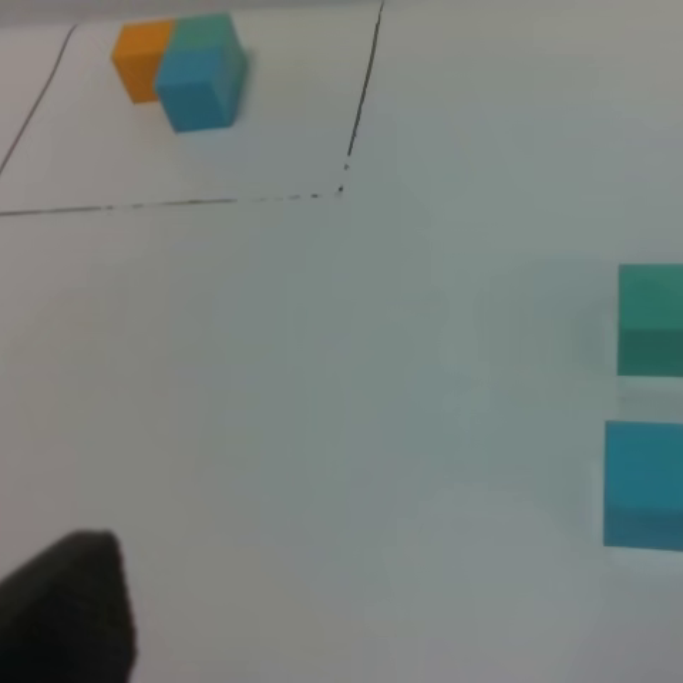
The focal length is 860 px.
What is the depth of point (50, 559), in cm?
10.5
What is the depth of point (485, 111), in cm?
59.0
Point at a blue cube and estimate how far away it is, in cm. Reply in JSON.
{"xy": [653, 481], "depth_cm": 36.0}
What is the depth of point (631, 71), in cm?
60.1
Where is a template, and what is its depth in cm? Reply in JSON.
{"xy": [286, 143], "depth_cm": 59.0}
